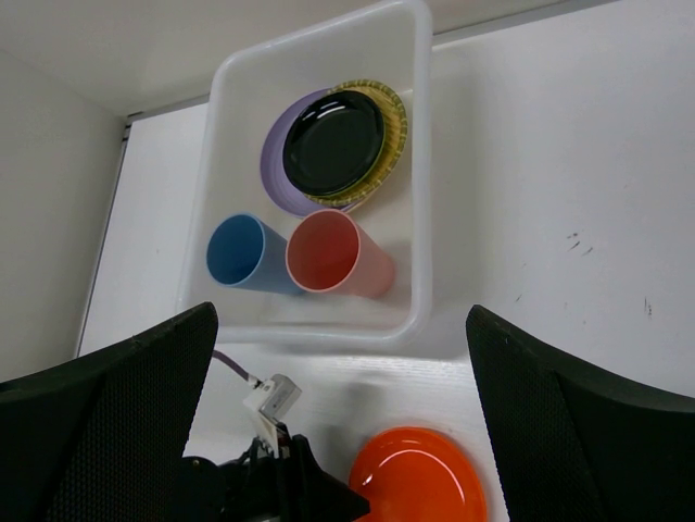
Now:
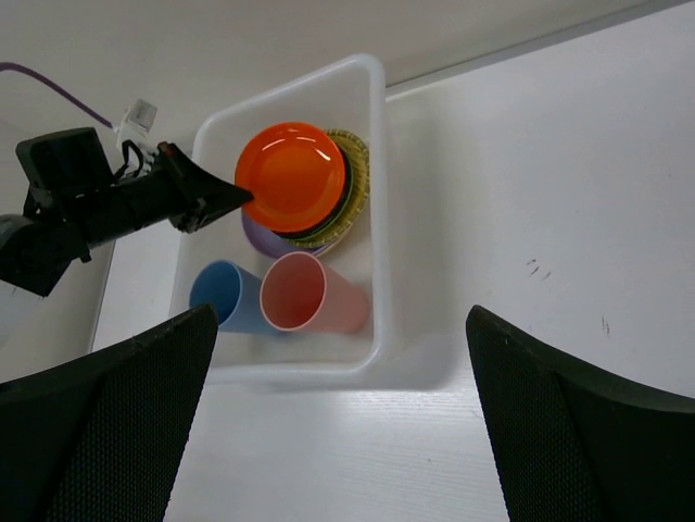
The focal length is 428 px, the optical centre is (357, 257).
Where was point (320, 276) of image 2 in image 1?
[354, 238]
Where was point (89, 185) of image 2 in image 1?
moved
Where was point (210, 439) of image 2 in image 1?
[220, 395]
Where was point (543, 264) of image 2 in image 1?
[585, 240]
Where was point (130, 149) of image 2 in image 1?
moved
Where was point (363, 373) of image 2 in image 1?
[396, 342]
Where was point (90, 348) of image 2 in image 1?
[94, 295]
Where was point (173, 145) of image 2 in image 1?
moved
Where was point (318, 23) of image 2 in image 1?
out of view
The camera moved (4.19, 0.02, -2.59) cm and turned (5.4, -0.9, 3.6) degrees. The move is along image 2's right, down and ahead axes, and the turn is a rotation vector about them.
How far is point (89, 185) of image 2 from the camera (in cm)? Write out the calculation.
Same point in image 1: it moved, so can't triangulate
Estimated depth ≈ 42.2 cm
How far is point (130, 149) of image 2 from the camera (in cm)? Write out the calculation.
Same point in image 1: it moved, so can't triangulate
Estimated depth ≈ 48.6 cm
